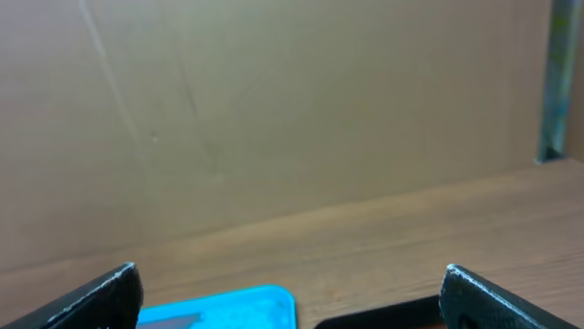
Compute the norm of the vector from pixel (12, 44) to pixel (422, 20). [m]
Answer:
~0.744 m
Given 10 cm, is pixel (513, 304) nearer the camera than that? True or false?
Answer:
true
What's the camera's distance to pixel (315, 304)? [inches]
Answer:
~17.6 in
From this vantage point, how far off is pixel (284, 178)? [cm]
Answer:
~66.7 cm
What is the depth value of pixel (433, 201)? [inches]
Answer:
~24.4 in
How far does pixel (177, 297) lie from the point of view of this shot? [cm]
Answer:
~52.4 cm
